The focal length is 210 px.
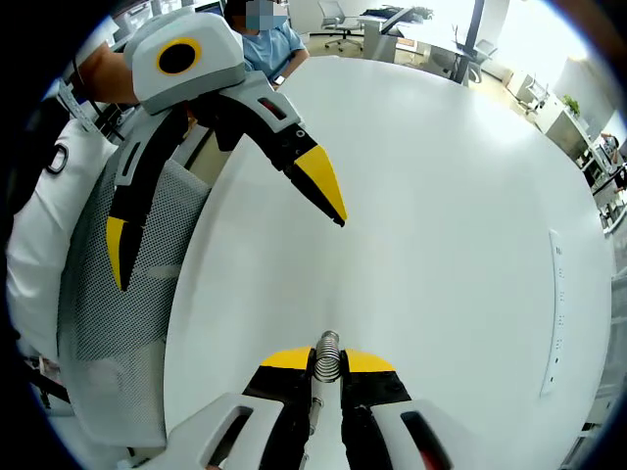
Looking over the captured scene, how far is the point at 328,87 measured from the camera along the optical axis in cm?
32.3

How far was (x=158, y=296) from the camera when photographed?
0.710ft

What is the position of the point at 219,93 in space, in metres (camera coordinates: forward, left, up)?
(0.093, 0.066, 0.101)

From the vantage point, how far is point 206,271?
219 mm

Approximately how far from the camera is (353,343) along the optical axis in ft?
0.62

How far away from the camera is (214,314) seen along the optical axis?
203 millimetres

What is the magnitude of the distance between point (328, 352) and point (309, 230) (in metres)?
0.14

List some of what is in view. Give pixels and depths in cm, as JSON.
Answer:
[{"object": "spring", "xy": [325, 354], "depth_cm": 10.2}]

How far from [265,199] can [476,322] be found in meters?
0.29

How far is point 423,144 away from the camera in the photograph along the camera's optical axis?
0.856 ft

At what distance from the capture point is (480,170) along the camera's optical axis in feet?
0.80

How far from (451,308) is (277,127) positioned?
0.758 ft

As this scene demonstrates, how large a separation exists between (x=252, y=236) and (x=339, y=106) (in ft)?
0.88

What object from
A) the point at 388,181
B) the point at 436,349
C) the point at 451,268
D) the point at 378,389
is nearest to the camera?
the point at 378,389

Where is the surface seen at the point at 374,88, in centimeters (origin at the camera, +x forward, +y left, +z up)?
(31.7, -10.7, 32.9)

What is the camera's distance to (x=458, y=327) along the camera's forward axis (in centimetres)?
18.2

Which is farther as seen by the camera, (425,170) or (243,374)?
(425,170)
